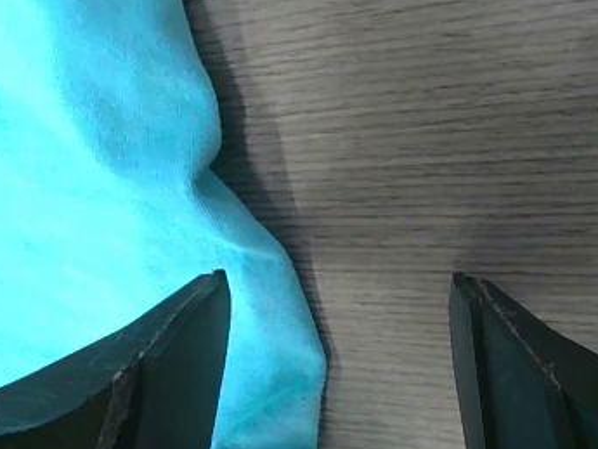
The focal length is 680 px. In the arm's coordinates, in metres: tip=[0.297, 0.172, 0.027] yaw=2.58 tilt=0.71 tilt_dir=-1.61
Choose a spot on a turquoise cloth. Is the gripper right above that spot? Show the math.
Turquoise cloth: at (9, 189)
Where the gripper would land: (363, 275)
Error right in the image: about -0.089 m
Error up in the image: about 0.017 m
Image right, in the arm's axes = (cos(yaw), sin(yaw)) = (cos(2.58), sin(2.58)) = (-0.846, 0.533)
Image up, in the arm's axes = (-sin(yaw), cos(yaw)) = (-0.533, -0.846)
Move = error right * image right + error up * image up = -0.089 * (-0.846, 0.533) + 0.017 * (-0.533, -0.846) = (0.066, -0.062) m
Target = tip + move = (0.297, 0.172) + (0.066, -0.062) = (0.363, 0.110) m
Distance to move = sqrt(0.066^2 + (-0.062)^2) = 0.091 m
Lined up (within 0.02 m)? 0.091 >= 0.02, so no
